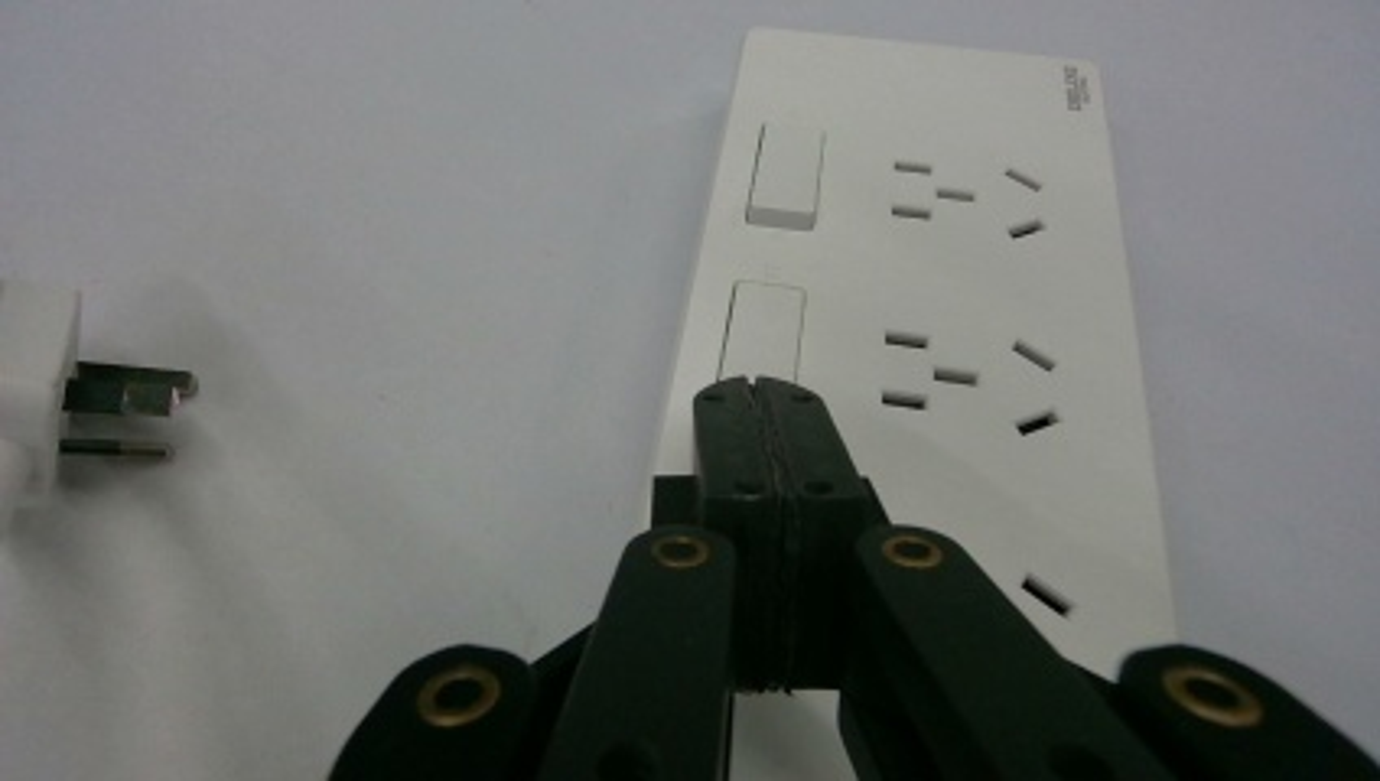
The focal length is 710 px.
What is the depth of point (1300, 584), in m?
0.134
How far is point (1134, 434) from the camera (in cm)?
12.2
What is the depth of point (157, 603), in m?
0.134
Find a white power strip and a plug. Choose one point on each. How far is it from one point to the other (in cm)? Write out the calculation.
White power strip: pixel (912, 284), depth ≈ 13.7 cm
Plug: pixel (53, 385), depth ≈ 12.3 cm
Difference in the image plane ≈ 15.6 cm
Depth difference = 13.7 - 12.3 = 1.4 cm
Distance = √(difference in the image plane² + depth difference²) = √(15.6² + 1.4²) = 15.7 cm
